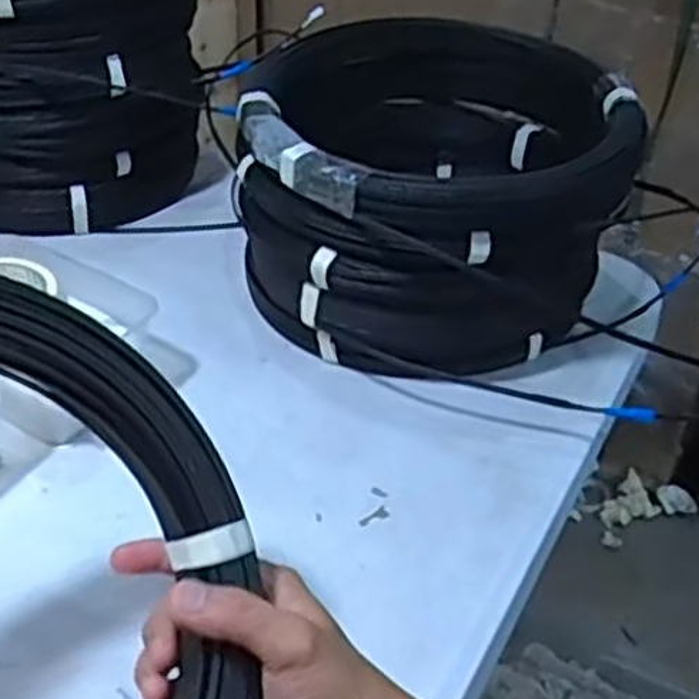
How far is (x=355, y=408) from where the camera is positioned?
0.690 m

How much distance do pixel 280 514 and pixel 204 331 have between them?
20.7 cm

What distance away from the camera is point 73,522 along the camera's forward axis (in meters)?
0.595

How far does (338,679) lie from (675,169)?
1.137 m

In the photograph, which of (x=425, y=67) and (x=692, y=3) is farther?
(x=692, y=3)

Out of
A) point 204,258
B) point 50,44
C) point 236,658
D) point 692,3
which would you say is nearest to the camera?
point 236,658

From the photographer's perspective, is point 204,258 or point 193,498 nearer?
point 193,498

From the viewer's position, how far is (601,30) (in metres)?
1.322

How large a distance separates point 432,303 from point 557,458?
0.448 feet

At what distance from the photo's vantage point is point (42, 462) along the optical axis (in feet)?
2.104

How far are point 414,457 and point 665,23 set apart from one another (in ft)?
2.845

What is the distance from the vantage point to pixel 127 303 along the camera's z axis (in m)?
0.694

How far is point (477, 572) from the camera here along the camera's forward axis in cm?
57.0

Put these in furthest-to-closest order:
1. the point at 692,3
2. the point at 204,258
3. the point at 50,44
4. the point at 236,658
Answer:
1. the point at 692,3
2. the point at 204,258
3. the point at 50,44
4. the point at 236,658

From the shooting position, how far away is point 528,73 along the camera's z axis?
77.7 cm

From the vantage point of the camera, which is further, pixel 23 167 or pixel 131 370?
pixel 23 167

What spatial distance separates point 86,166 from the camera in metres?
0.851

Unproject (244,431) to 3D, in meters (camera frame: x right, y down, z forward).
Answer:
(-0.075, 0.058, 0.678)

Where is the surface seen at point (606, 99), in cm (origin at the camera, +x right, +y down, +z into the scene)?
(18.9, -18.4, 72.5)

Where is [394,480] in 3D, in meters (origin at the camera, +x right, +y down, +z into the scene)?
(0.030, 0.087, 0.636)

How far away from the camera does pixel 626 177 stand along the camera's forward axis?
2.293 feet

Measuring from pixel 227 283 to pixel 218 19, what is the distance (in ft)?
3.009

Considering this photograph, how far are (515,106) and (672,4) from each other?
57.4 centimetres
